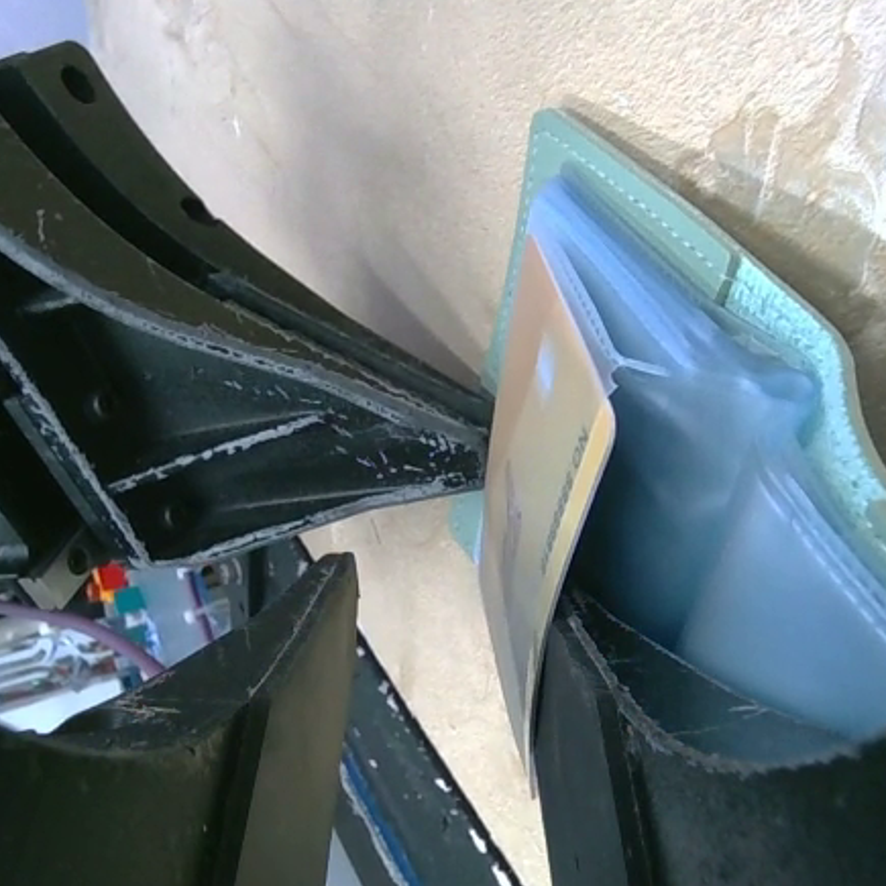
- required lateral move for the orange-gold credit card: right
